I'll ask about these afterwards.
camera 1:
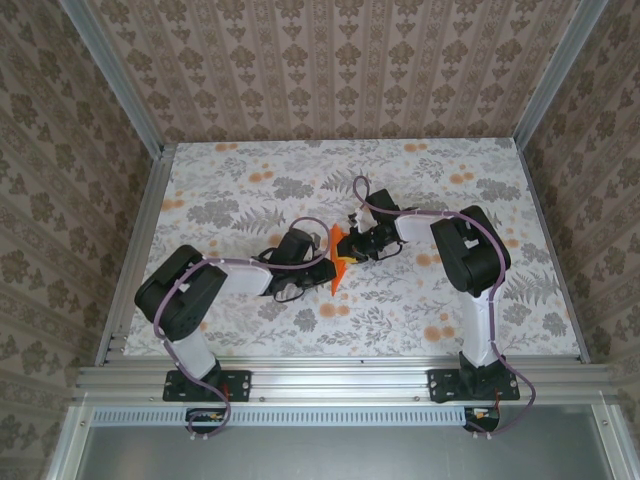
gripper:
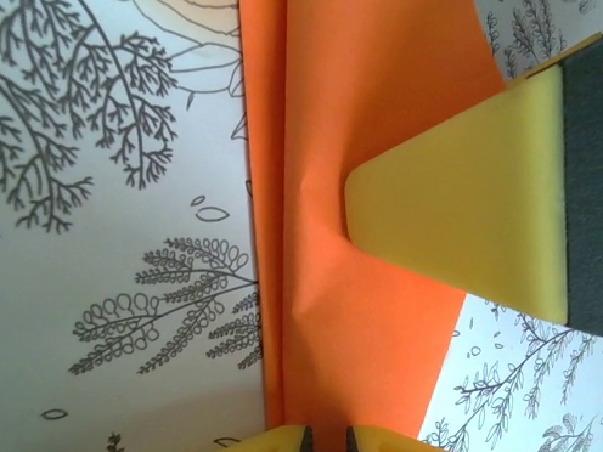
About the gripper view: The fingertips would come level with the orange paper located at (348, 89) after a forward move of 1.0 inches.
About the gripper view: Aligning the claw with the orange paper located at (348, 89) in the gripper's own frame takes 0.1 inches right and 2.5 inches up.
